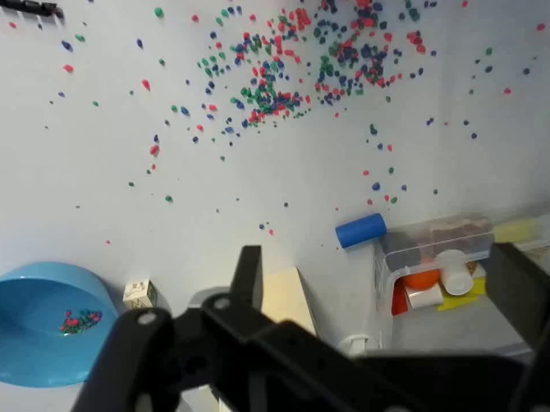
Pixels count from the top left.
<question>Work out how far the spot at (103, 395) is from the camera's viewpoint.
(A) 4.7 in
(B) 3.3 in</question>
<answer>B</answer>
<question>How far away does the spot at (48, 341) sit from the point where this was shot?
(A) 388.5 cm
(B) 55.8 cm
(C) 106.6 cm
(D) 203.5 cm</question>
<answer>B</answer>
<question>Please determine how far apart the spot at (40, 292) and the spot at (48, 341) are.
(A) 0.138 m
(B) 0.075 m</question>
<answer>B</answer>
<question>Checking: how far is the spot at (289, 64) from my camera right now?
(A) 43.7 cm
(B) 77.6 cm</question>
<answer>A</answer>
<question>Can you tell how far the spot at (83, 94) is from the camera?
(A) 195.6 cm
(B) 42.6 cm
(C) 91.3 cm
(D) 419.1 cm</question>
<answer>B</answer>
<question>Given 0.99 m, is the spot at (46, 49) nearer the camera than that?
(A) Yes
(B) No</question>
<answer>A</answer>
